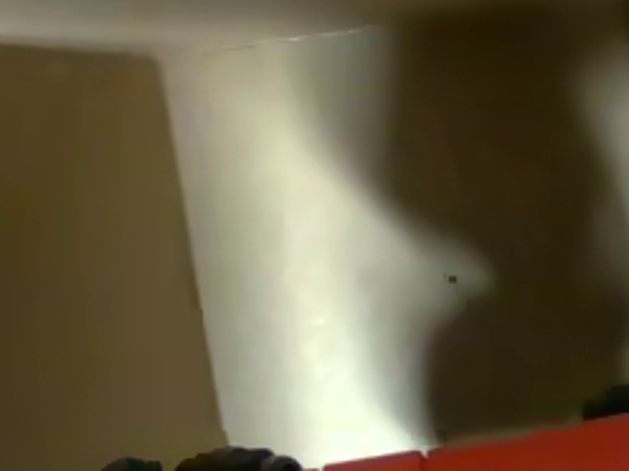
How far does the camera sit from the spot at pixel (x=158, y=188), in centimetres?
It's roughly 17.3 centimetres from the lens.

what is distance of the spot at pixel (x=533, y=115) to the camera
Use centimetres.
The camera is 16.1 centimetres from the spot at pixel (x=533, y=115).

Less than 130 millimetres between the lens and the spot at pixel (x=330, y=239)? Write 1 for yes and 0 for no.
0

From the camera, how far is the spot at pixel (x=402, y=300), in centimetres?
Somewhere near 17.5 centimetres.

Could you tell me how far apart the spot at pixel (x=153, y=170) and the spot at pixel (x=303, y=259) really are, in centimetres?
Approximately 3.6 centimetres.

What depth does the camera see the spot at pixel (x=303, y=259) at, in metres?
About 0.179 metres from the camera.

